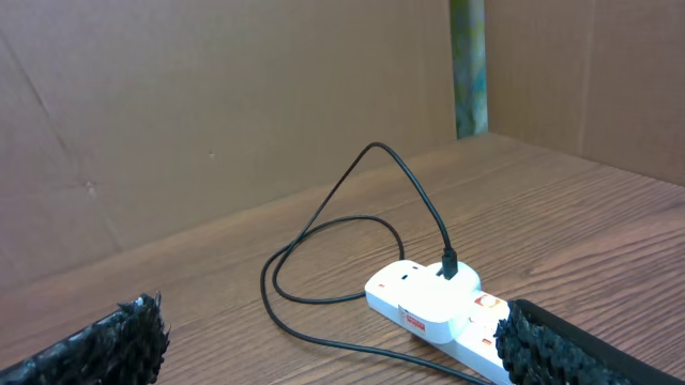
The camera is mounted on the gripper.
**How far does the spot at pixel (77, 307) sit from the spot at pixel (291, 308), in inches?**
~12.3 in

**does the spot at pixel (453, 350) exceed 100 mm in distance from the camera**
yes

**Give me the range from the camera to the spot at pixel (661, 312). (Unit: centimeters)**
~27.9 cm

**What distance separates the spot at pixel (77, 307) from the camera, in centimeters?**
~46.0 cm

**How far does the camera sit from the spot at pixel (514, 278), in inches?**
~13.6 in

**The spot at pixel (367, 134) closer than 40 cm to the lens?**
no

